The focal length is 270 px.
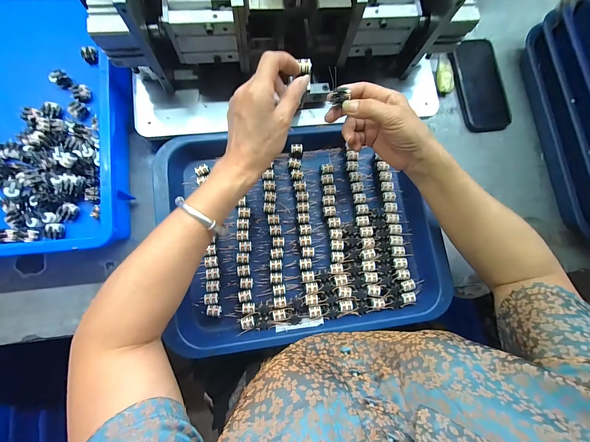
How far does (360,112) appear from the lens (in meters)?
0.294

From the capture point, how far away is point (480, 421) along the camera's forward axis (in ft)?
0.598

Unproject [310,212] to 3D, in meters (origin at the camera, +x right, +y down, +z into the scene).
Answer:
(0.025, -0.012, 0.408)

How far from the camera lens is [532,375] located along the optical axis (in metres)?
0.195

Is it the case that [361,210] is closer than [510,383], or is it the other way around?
[510,383]

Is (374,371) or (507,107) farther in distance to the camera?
(507,107)

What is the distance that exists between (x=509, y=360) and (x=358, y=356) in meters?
0.124

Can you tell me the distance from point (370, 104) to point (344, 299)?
0.249 meters

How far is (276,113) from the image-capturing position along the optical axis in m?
0.261

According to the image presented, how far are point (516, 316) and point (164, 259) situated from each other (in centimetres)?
34.6

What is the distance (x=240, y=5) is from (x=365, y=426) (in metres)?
0.388

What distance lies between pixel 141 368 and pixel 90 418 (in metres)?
0.042

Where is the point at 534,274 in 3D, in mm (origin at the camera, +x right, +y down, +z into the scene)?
(261, 59, 289)

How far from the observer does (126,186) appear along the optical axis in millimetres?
375

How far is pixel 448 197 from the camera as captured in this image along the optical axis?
31.4 centimetres

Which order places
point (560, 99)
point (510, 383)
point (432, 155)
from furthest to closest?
point (560, 99)
point (432, 155)
point (510, 383)

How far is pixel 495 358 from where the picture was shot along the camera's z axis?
21.8cm

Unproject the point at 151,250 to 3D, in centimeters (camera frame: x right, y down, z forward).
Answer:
(-13.0, 2.6, 24.0)

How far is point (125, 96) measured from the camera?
0.376 meters

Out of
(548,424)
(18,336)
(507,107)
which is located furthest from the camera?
(507,107)

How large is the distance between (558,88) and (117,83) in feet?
2.146

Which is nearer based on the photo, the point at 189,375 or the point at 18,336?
the point at 18,336

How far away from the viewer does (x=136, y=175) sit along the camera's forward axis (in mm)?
392
